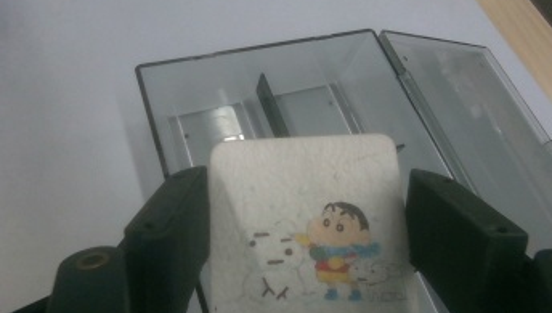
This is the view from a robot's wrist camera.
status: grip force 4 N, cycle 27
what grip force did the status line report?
4 N
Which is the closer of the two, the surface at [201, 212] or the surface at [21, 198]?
The surface at [201, 212] is the nearer one.
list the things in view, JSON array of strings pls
["white rounded-square item with cartoon print", "black gripper fingers", "clear plastic box with divider and lid", "pale table surface"]
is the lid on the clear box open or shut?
It's open, folded out to the right.
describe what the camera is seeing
A black gripper is holding a white rounded-square item with a cartoon child and snowman printed on it, over a clear divided plastic box with its lid open on a pale surface.
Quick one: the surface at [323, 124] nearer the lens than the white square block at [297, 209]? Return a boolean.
False
